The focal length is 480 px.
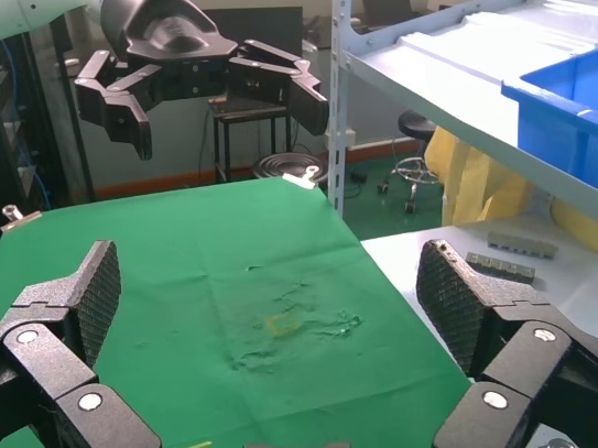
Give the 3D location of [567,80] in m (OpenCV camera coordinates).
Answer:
(0.235, -0.126, 0.452)

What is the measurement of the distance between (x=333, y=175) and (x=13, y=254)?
587 millimetres

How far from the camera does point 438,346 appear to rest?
0.64 metres

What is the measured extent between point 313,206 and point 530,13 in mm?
453

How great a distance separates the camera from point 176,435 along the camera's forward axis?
50.9 centimetres

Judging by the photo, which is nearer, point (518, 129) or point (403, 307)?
point (518, 129)

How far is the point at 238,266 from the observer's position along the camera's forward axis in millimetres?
760

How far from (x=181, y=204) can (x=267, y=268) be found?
0.26m

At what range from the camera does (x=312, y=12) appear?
2.57 m

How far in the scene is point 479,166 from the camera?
3.533 ft

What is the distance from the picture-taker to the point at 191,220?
0.87 metres

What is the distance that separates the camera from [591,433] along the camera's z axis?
4.00 inches

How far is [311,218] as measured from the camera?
35.03 inches

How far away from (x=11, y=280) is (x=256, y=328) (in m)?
0.40

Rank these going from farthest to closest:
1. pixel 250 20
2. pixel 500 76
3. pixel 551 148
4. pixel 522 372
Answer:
1. pixel 250 20
2. pixel 500 76
3. pixel 551 148
4. pixel 522 372

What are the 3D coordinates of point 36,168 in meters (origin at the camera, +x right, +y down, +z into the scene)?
(-1.336, -0.282, 2.309)

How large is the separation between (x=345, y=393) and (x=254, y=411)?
108 millimetres

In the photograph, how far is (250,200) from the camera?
0.93 m

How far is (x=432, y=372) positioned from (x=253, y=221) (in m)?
0.41

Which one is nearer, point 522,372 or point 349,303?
point 522,372

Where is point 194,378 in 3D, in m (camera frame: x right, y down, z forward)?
(-0.128, 0.188, 0.574)

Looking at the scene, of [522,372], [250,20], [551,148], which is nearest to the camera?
[522,372]

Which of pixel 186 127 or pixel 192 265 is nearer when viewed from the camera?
pixel 192 265
